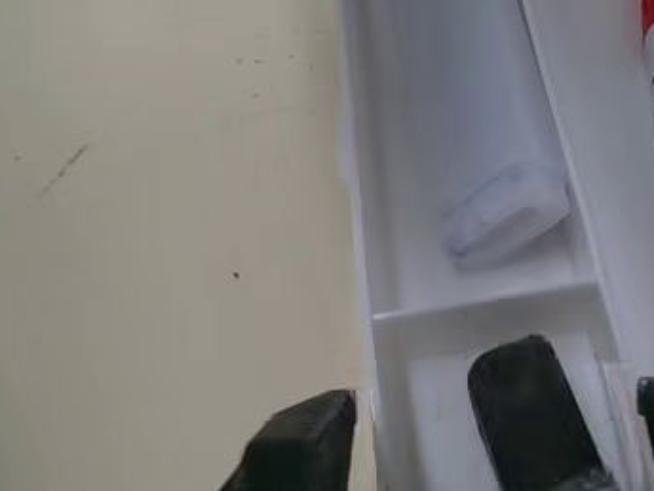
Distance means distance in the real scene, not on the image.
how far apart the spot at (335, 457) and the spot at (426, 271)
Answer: 5.2 centimeters
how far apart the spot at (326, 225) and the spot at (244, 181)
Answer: 2.2 centimeters
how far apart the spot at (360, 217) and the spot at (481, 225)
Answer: 2.5 centimeters
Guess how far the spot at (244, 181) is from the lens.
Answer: 16.4 centimeters
